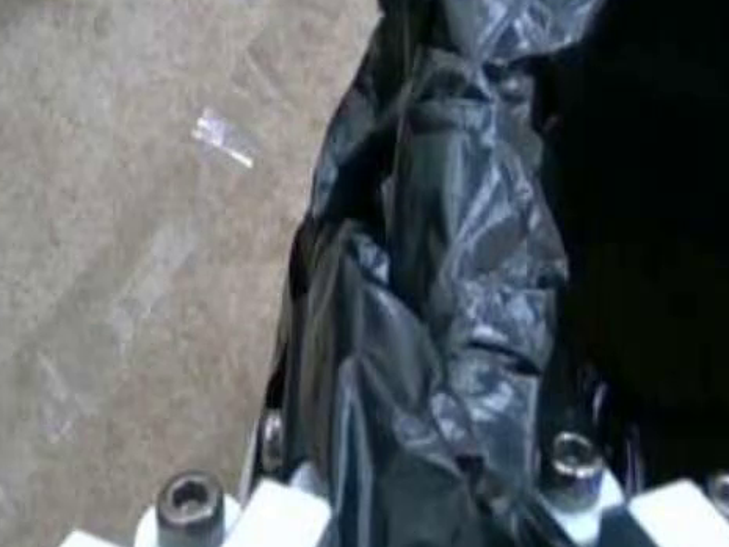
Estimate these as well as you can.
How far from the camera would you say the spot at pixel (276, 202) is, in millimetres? 594 mm.
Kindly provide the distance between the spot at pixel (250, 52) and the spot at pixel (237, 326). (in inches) 7.9 in.
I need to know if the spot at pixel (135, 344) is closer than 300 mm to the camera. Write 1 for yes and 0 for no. 0
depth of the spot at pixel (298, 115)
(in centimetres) 64.0 cm.
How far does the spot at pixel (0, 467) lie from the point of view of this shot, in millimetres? 435 mm.
